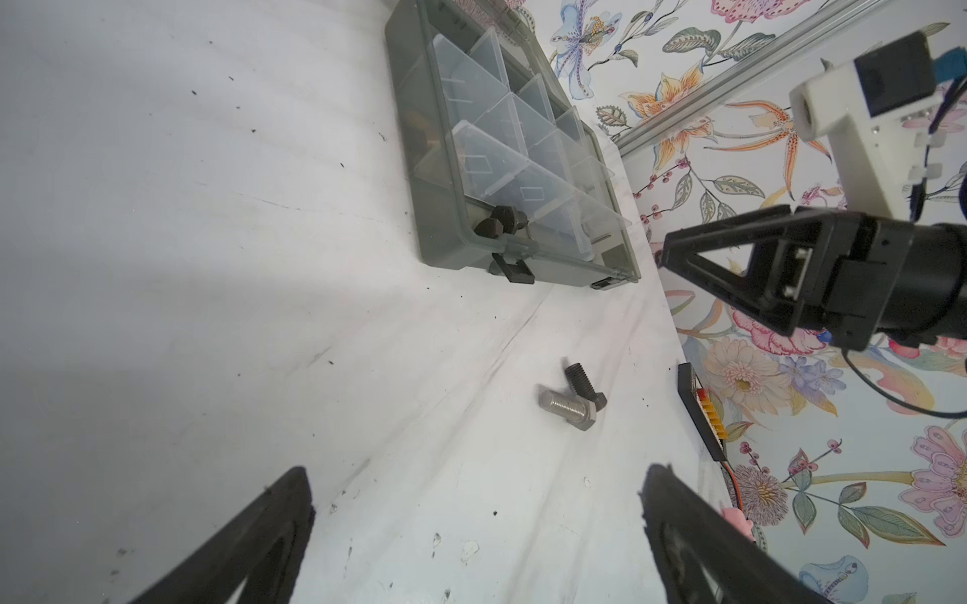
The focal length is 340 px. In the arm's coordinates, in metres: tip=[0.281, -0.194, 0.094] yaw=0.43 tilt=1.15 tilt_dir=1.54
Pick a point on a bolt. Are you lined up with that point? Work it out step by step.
Bolt: pixel (575, 409)
Where the gripper would land, going straight down: (336, 488)
Gap right in the image ≈ 0.181 m
Gap up in the image ≈ 0.051 m
Image right, in the arm's axes = (cos(yaw), sin(yaw)) = (cos(0.43), sin(0.43)) = (0.909, 0.417)
Image up, in the arm's axes = (-sin(yaw), cos(yaw)) = (-0.417, 0.909)
Move = gap right · image right + gap up · image up = 0.181 · (0.909, 0.417) + 0.051 · (-0.417, 0.909) = (0.143, 0.122) m
New position = tip + move = (0.281, -0.194) + (0.143, 0.122) = (0.424, -0.072) m
Length of the move = √(0.143² + 0.122²) = 0.188 m
Lined up (within 0.02 m)? 0.188 ≥ 0.02, so no
